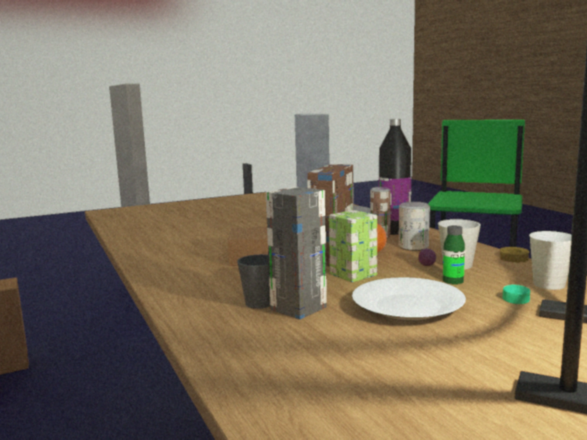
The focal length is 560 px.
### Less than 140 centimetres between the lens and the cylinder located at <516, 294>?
Yep

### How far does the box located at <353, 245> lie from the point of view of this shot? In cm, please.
113.9

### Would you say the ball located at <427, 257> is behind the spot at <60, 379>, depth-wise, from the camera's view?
Nope

